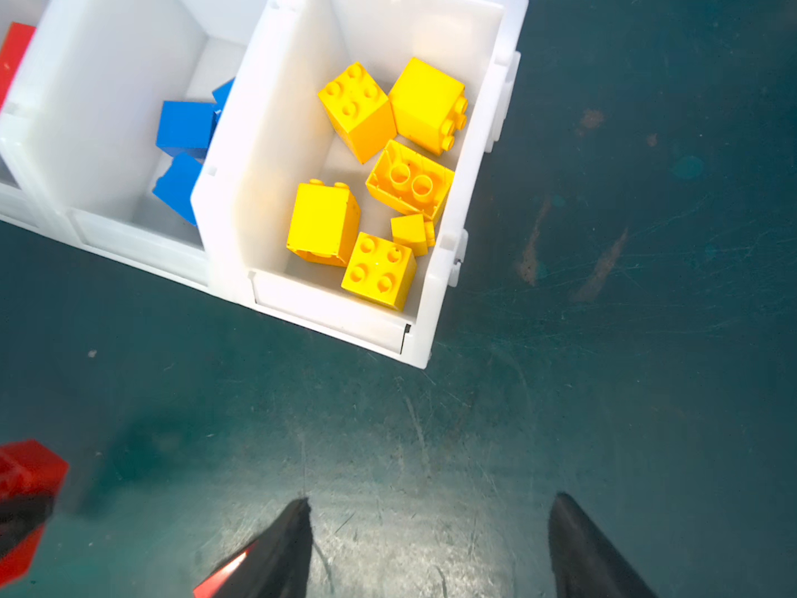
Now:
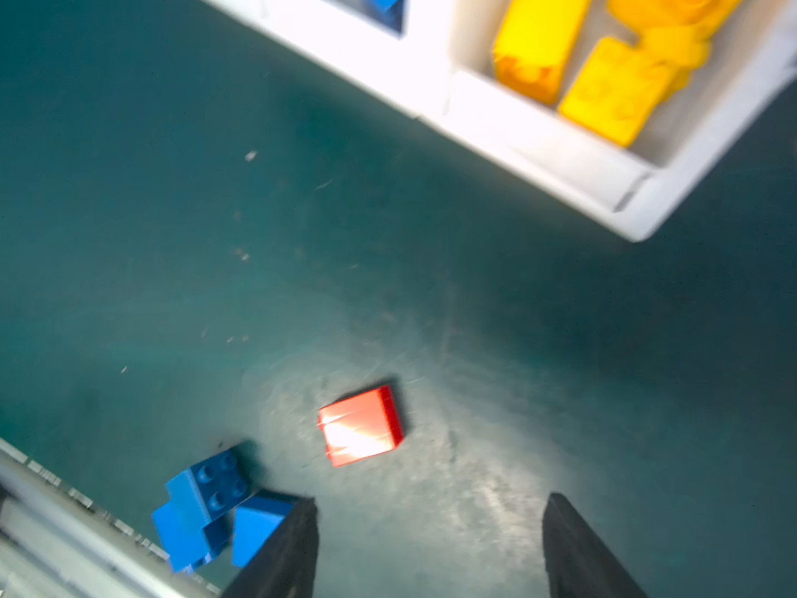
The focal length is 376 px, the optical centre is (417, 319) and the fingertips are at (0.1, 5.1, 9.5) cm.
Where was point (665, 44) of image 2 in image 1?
[404, 229]
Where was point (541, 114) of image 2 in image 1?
[327, 293]
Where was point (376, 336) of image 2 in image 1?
[242, 494]
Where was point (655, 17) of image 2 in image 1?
[403, 205]
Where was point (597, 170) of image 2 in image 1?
[378, 327]
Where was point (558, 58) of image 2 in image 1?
[335, 248]
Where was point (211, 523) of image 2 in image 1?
out of view
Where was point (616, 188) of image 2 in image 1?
[395, 337]
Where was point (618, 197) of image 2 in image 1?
[398, 343]
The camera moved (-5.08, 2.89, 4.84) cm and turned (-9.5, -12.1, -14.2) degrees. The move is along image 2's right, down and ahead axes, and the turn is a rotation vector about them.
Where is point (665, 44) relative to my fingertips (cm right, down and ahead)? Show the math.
In image 1: (404, 229)
Lens distortion: small
Without the rotation = (404, 229) rotated by (9.5, 12.1, 14.2) degrees = (518, 167)
Shift in x = 518 - 665 = -147 px
Pixels from centre = 518 - 417 = 101 px
Depth = (focal length · move right - pixels from centre · move ahead) / shift = (376 · (-5.08) - 101 · 4.84) / (-147) = (-1910.08 - 488.84) / (-147) = -2398.92 / (-147) = 16.3 cm
Right of the camera ≈ 10.8 cm
Down from the camera ≈ -11.1 cm
From the fingertips = (right, down, depth) - fingertips = (10.8, -11.1, 16.3) - (0.1, 5.1, 9.5) = (10.7, -16.2, 6.8) cm
Between the fingers? no
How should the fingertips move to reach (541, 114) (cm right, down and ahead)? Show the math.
In image 1: (327, 293)
Lens distortion: small
Without the rotation = (327, 293) rotated by (9.5, 12.1, 14.2) degrees = (423, 219)
Shift in x = 423 - 541 = -118 px
Pixels from centre = 423 - 417 = 6 px
Depth = (focal length · move right - pixels from centre · move ahead) / shift = (376 · (-5.08) - 6 · 4.84) / (-118) = (-1910.08 - 29.04) / (-118) = -1939.12 / (-118) = 16.4 cm
Right of the camera ≈ 5.4 cm
Down from the camera ≈ -8.3 cm
From the fingertips = (right, down, depth) - fingertips = (5.4, -8.3, 16.4) - (0.1, 5.1, 9.5) = (5.3, -13.4, 6.9) cm
Between the fingers? no
